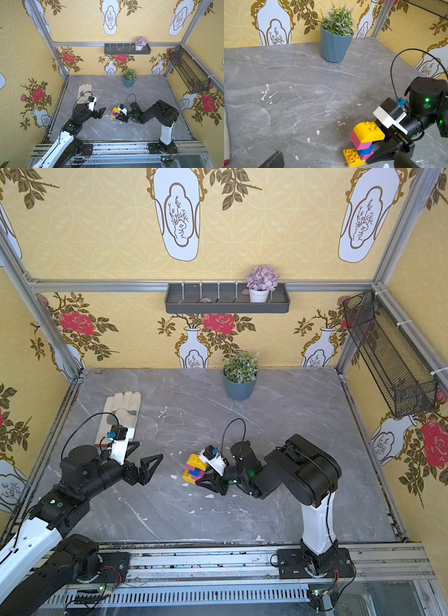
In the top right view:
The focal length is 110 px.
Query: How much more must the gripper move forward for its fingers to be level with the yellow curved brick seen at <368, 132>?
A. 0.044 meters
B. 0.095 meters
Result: B
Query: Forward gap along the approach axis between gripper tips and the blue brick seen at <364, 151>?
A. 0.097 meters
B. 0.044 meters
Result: A
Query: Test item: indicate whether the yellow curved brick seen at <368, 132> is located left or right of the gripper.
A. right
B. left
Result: A
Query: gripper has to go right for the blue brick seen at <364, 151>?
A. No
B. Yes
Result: B
